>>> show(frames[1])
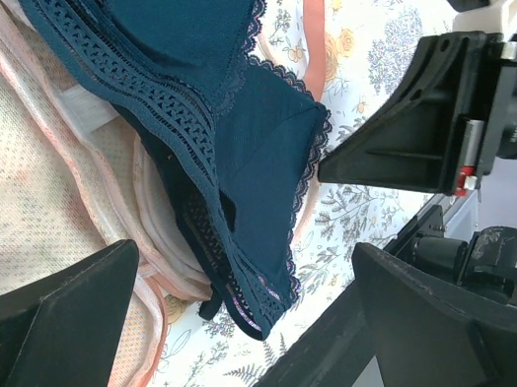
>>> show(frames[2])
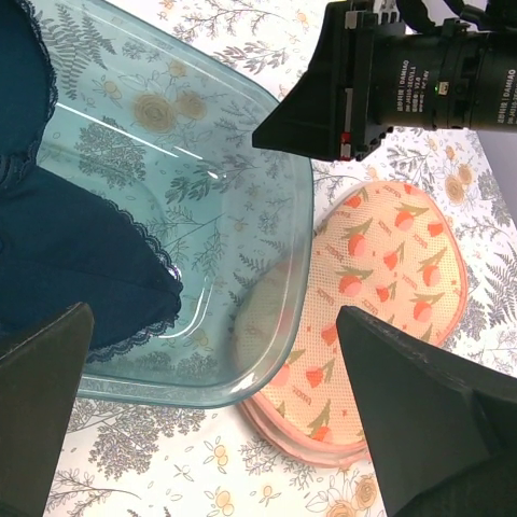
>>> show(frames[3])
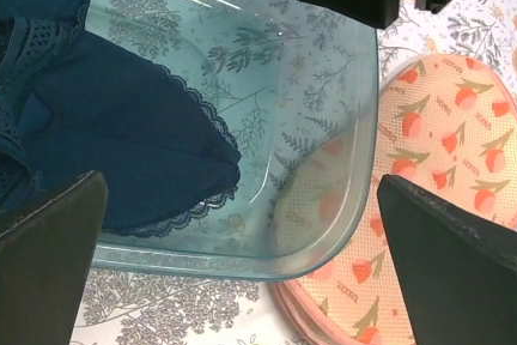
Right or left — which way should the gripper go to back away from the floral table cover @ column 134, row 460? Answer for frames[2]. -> right
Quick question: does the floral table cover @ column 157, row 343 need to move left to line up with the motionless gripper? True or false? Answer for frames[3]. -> false
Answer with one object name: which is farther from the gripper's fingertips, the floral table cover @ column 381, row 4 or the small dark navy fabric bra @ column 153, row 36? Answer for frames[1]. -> floral table cover
